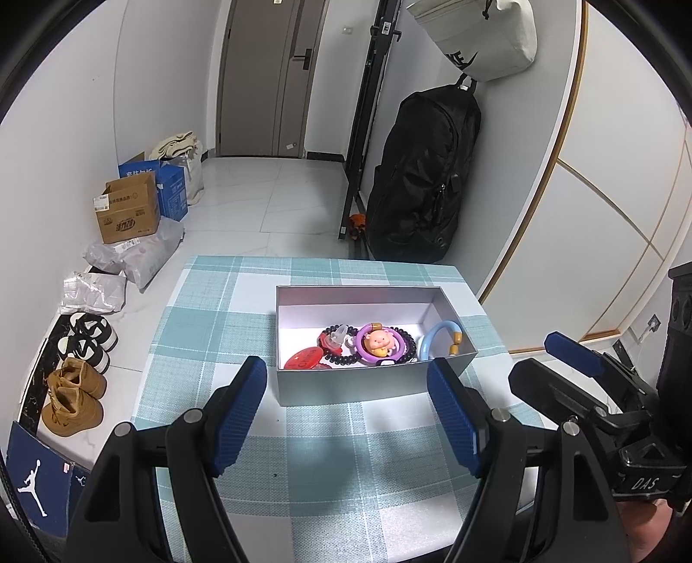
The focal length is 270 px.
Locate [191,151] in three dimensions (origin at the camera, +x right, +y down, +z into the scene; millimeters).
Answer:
(-830, -776, 1112)

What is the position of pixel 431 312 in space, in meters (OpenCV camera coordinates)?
(0.103, 0.020, 0.308)

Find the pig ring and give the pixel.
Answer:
(379, 344)

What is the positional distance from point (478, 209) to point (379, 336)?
0.398 meters

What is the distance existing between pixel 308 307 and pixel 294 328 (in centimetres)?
3.5

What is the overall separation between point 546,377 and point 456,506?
0.556 ft

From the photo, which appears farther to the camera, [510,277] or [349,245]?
[349,245]

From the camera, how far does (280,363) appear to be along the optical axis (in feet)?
0.628

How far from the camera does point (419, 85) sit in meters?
0.685

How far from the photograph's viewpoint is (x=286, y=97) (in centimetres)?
182.1

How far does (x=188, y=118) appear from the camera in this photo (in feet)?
4.679

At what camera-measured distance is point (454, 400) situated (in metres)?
0.075

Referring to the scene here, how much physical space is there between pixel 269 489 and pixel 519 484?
0.193 m

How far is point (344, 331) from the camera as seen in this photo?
0.911 feet

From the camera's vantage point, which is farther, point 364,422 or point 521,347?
point 521,347

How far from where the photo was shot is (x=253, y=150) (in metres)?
2.130

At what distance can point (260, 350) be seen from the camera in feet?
0.870
